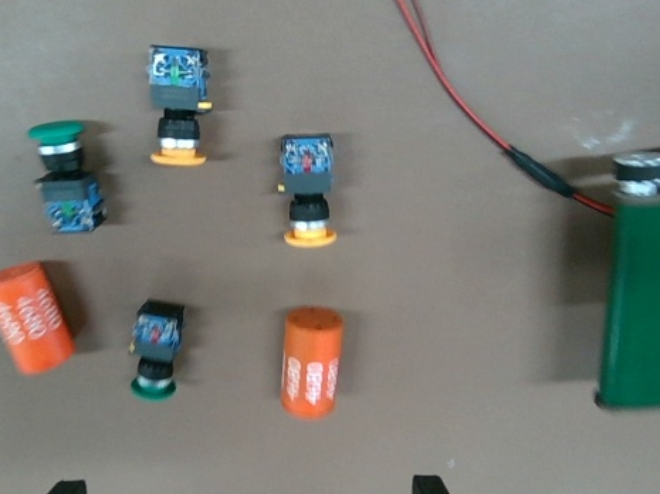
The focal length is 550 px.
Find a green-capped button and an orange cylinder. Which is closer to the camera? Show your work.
Green-capped button: at (54, 134), depth ≈ 38.0 cm
Orange cylinder: at (20, 298), depth ≈ 42.2 cm
Comparison: 38.0 < 42.2
Answer: green-capped button
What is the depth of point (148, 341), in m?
0.44
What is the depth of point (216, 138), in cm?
40.6
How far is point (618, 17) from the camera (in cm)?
35.6
